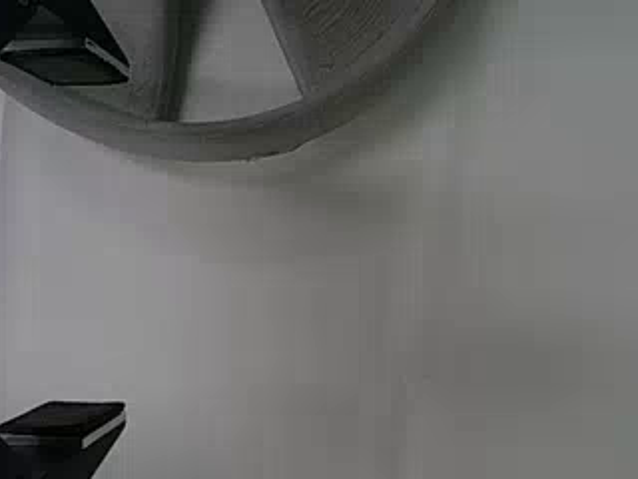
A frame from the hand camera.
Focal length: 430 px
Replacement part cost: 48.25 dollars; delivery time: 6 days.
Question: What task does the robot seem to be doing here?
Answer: The gripper seems to be reaching with open jaws to grasp or turn a round, spoked object.

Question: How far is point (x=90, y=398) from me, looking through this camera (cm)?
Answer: 25.6 cm

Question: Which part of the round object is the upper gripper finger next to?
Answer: Its rim, at the upper left

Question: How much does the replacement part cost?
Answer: The replacement part costs 48.25 dollars.

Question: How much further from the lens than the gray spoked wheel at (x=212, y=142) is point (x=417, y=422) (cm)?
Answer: 4.3 cm

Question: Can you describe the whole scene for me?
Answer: A gray, round object with a thick rim and wide spokes is partly visible at the top, in front of a plain, pale surface. Two dark gripper fingers come in from the left edge, spread apart. The rest of the view is mostly empty, with soft shadows on the pale surface.

